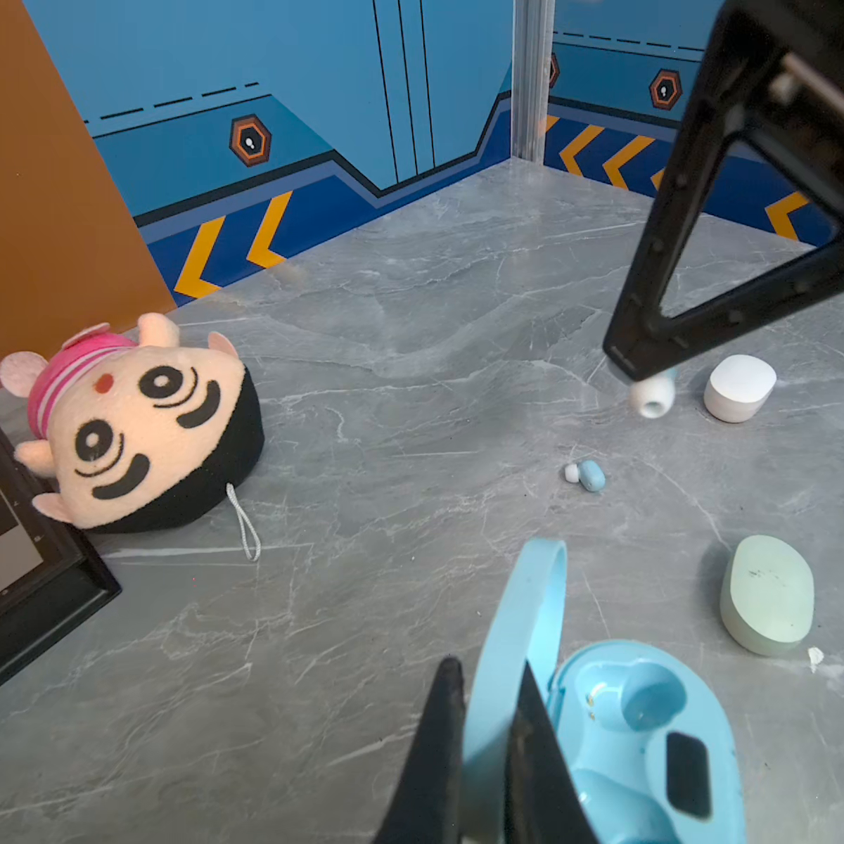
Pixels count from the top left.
> If the plush toy were slid sideways to the farther side edge of the photo, which edge would it reach, right or left?
Right
> Suppose you skip the lid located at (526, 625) except when it is farther from the camera than the plush toy. Do you skip the lid?
Yes
> From which side of the photo should a sideways-moving cover start so that the lid stays visible longer than the plush toy, left or right?
Left
> If your eyes travel down the frame, which of the plush toy or the lid is the final one they meet?
The lid
